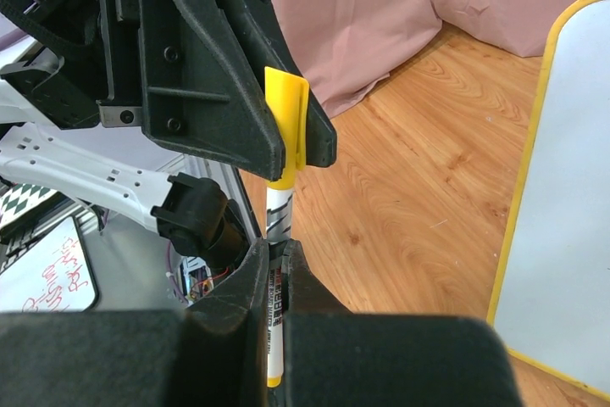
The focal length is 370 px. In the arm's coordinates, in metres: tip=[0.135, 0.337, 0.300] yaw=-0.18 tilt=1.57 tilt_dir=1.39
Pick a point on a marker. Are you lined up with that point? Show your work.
Marker: pixel (286, 86)
Spot straight below the gripper: (280, 249)
Gap right in the image ~ 0.026 m
Gap up in the image ~ 0.023 m
Image right, in the arm's axes = (cos(yaw), sin(yaw)) = (cos(-0.18), sin(-0.18)) = (0.984, -0.179)
Image up, in the arm's axes = (-sin(yaw), cos(yaw)) = (0.179, 0.984)
Move = gap right * image right + gap up * image up = 0.026 * (0.984, -0.179) + 0.023 * (0.179, 0.984) = (0.030, 0.018) m
Target = tip + move = (0.135, 0.337) + (0.030, 0.018) = (0.165, 0.355) m
Length of the move = sqrt(0.030**2 + 0.018**2) = 0.035 m
Lined up (within 0.02 m)? 0.035 >= 0.02, so no
